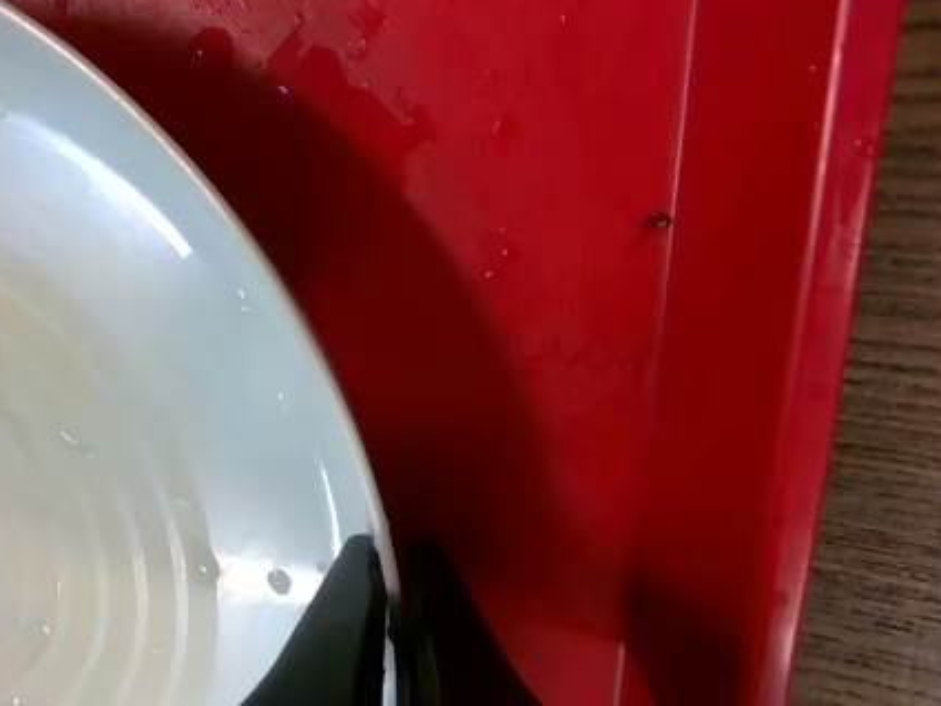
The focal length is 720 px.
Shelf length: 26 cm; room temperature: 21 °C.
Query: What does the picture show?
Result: A close view of part of a shiny white plate on a wet red tray, with dark gripper fingers at the plate's rim and a brown wood-grain surface at the right.
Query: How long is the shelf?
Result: The shelf is 26 cm long.
Query: What's the fingertip-to-target distance if the target is the tray at 623,173?
Result: 2.3 inches
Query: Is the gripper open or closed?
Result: Nearly closed, on the rim
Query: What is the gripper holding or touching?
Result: It appears to be gripping the rim of a white plate.
